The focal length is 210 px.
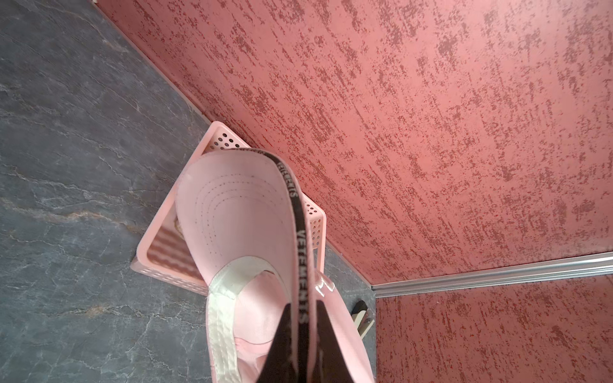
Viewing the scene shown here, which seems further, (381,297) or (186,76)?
(381,297)

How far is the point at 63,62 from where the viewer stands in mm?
315

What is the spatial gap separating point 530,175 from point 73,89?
80.5 cm

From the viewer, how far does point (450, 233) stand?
58.5 cm

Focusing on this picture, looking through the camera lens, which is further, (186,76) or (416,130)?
(186,76)

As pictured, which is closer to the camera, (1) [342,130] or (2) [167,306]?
(2) [167,306]

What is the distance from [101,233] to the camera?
28.4 centimetres

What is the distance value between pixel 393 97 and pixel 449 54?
94 mm

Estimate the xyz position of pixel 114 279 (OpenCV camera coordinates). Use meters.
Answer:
(-0.247, 0.108, 0.280)

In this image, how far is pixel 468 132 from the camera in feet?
1.31

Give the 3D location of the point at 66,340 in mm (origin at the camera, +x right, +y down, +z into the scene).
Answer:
(-261, 154, 235)

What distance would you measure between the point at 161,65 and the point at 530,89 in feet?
2.19

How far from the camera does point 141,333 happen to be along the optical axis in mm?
284

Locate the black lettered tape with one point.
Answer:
(300, 238)

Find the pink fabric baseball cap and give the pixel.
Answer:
(239, 215)

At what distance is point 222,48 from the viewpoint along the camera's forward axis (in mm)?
401

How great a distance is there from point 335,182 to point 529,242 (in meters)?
0.51

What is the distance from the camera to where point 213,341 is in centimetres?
16.9

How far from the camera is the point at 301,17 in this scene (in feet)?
1.12
